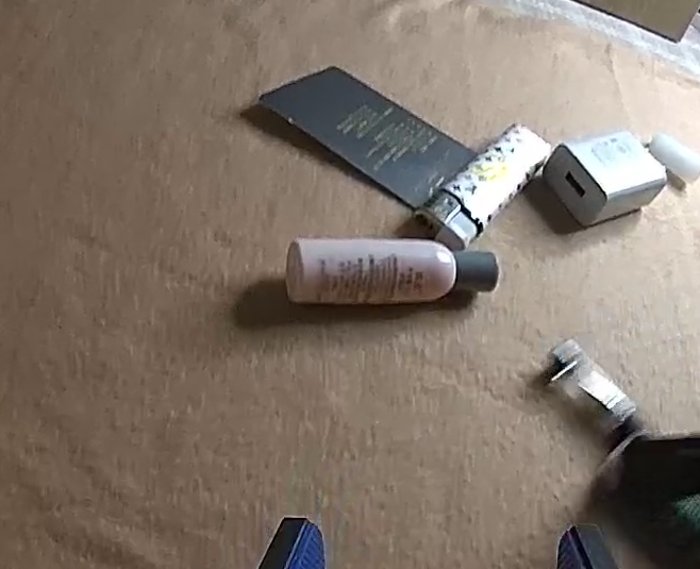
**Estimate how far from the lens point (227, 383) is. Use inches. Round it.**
8 in

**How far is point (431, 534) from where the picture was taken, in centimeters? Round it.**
18 cm

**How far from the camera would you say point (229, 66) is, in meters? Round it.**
0.28 m

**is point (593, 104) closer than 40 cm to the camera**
yes

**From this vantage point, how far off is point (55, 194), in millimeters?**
219 mm

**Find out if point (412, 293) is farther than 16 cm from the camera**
yes

